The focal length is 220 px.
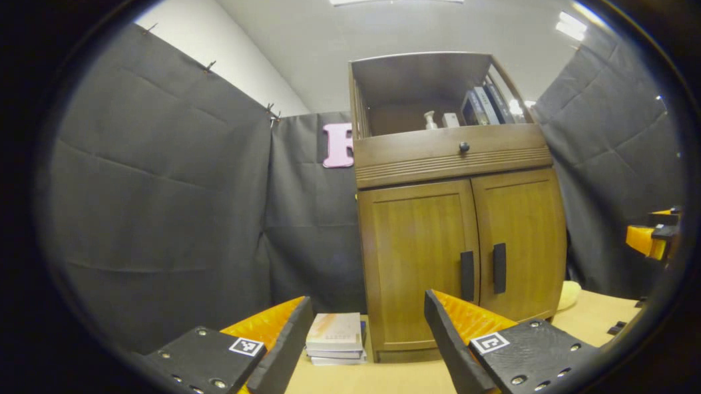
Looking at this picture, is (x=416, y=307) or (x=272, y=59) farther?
(x=272, y=59)

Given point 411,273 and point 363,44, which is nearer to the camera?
point 411,273

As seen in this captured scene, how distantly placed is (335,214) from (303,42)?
1936mm

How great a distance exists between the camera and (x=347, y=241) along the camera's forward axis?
3.668 feet

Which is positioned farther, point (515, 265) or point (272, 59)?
point (272, 59)

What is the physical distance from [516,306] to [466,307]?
0.570 meters

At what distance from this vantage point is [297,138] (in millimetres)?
1323

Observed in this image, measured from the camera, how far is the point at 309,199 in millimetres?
1184

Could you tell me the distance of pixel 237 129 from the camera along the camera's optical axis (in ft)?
3.319

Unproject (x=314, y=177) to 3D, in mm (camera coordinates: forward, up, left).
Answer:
(1232, 130, 212)

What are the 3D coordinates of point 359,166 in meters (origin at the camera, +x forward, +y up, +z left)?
(0.576, 0.096, -0.023)

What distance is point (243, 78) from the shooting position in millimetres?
1301

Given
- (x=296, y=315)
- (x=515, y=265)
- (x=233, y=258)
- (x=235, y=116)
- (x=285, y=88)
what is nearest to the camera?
(x=296, y=315)

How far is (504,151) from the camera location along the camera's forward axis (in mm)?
480

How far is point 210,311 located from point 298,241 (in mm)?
637

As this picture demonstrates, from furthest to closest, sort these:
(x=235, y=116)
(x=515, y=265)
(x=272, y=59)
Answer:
1. (x=272, y=59)
2. (x=235, y=116)
3. (x=515, y=265)

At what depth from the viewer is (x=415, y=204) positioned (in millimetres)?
523

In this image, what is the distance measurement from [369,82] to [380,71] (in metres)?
0.086

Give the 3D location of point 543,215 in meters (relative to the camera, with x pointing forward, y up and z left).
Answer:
(0.422, -0.067, -0.552)

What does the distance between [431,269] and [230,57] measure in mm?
1937

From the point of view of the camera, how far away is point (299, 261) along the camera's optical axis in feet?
3.543

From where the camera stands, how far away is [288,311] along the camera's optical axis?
0.412 ft

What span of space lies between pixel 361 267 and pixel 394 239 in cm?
63.6
